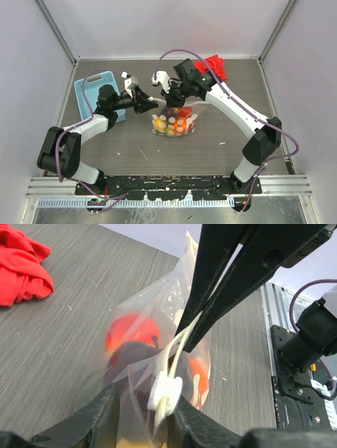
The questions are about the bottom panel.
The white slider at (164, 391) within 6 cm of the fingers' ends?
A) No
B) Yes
B

